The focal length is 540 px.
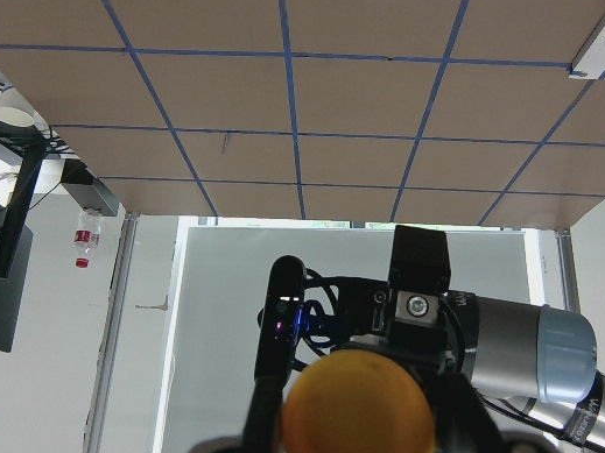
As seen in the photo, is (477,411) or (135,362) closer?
(477,411)

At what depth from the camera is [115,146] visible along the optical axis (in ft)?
3.721

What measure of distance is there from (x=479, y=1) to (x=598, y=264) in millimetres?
2303

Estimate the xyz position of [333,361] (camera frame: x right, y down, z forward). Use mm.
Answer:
(8, 35, 142)

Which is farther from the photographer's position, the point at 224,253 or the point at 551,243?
the point at 224,253

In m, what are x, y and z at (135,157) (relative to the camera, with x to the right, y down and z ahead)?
(-0.360, -0.149, 1.183)

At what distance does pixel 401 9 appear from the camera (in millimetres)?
716

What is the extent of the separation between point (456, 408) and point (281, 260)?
0.221 meters

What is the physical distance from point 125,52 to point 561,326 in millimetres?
721

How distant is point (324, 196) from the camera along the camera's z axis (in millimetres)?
1334

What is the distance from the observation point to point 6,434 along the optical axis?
2.482m

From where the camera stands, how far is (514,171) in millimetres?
1156

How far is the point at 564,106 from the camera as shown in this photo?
90.9cm

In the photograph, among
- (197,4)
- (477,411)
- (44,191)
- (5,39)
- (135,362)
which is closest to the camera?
(477,411)

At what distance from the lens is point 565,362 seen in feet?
1.370

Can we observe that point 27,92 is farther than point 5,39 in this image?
Yes

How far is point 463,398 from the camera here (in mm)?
139

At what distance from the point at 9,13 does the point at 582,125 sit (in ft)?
3.108

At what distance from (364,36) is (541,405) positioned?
21.00 inches

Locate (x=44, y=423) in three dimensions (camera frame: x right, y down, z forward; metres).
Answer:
(-1.155, 0.884, 2.496)

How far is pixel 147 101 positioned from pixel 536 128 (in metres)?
0.709

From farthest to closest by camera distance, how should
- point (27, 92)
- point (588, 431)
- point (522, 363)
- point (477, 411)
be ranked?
1. point (27, 92)
2. point (588, 431)
3. point (522, 363)
4. point (477, 411)

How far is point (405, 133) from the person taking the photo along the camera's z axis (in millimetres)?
1025
